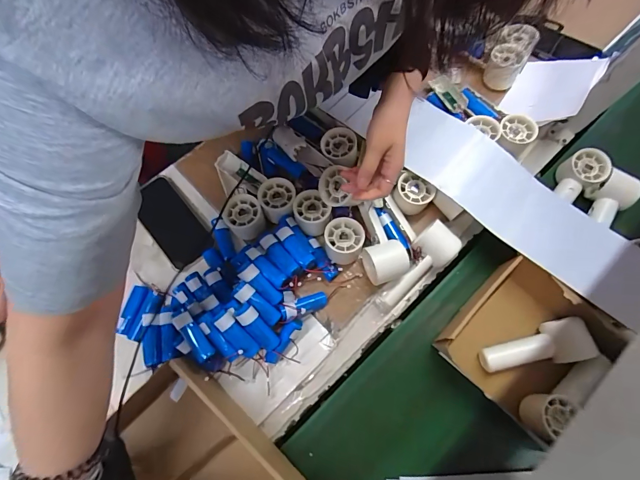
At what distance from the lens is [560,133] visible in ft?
1.976

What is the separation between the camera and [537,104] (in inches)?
22.97

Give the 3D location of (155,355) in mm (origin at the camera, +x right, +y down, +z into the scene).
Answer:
(-225, 157, 470)

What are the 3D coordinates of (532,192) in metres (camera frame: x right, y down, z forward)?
(0.329, -0.074, 0.536)

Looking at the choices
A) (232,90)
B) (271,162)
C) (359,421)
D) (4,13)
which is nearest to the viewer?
(4,13)

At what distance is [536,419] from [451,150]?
388mm

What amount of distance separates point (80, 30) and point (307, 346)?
43.9 cm

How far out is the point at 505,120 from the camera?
55.9 cm

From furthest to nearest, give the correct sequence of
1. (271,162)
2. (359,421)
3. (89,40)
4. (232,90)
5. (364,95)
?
(271,162), (359,421), (364,95), (232,90), (89,40)

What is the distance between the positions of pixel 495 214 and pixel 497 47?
345 mm

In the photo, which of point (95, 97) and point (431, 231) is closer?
point (95, 97)

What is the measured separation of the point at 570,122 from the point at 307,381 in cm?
61.1

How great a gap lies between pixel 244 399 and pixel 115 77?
440mm

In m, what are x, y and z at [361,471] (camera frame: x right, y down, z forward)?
(0.056, 0.314, 0.467)

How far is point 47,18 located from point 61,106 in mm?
37

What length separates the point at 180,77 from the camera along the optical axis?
193mm

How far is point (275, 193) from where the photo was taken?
533mm

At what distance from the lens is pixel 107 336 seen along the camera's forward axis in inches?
11.93

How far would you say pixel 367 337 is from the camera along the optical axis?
0.510 m

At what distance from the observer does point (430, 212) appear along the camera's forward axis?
557mm

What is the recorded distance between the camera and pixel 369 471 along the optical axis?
18.42 inches

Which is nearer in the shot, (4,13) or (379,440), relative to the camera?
(4,13)

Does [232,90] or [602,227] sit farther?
[602,227]
